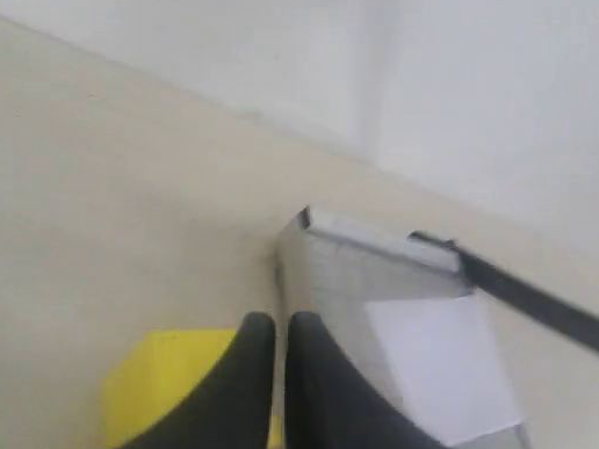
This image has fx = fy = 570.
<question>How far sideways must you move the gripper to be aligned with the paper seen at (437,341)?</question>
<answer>That's 10.9 cm to the right.</answer>
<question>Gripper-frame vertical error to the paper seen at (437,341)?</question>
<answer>The gripper should go 16.2 cm down.</answer>
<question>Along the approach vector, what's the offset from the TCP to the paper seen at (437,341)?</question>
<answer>Approximately 27.0 cm.</answer>
